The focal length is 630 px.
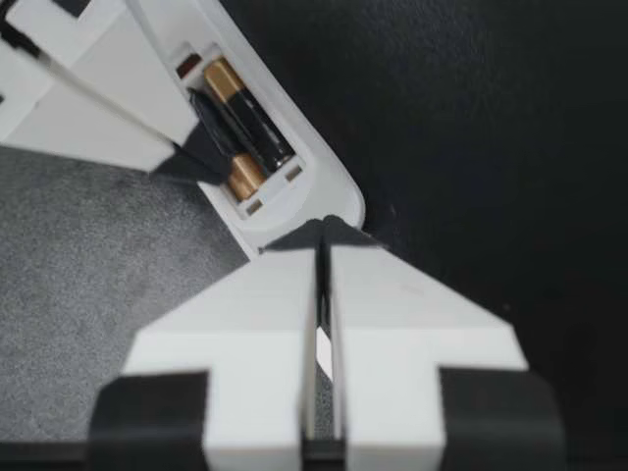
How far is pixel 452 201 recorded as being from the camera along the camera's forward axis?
234mm

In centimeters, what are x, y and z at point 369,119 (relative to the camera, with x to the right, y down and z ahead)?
(2.3, -4.9, 24.4)

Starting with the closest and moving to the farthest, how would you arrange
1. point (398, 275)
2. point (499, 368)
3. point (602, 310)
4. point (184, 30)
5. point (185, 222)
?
point (499, 368), point (398, 275), point (602, 310), point (184, 30), point (185, 222)

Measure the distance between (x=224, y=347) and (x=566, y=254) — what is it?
18.4 cm

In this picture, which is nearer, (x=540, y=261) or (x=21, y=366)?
(x=540, y=261)

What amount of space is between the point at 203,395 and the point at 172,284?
0.215 meters

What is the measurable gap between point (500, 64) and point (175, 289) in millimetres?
159

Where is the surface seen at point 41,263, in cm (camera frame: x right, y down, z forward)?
(-12.6, 0.9, 29.1)

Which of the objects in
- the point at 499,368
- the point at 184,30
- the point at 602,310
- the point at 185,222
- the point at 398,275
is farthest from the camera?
the point at 185,222

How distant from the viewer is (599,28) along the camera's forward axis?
8.63 inches

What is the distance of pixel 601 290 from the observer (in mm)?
217

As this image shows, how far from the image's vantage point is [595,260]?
21.8 centimetres

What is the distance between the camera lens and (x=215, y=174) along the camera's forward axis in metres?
0.209

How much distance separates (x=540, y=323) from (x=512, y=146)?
0.065m

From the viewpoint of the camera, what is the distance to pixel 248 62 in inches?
9.42

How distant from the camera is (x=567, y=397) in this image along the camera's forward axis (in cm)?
21.9

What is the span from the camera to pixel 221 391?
61mm

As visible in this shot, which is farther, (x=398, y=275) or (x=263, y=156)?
(x=263, y=156)

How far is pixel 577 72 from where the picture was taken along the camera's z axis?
221 millimetres

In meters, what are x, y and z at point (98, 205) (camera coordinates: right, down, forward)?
(-0.096, -0.018, 0.283)

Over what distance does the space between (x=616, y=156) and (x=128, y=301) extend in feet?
0.669

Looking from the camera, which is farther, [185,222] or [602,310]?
[185,222]

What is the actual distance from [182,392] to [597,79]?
207mm
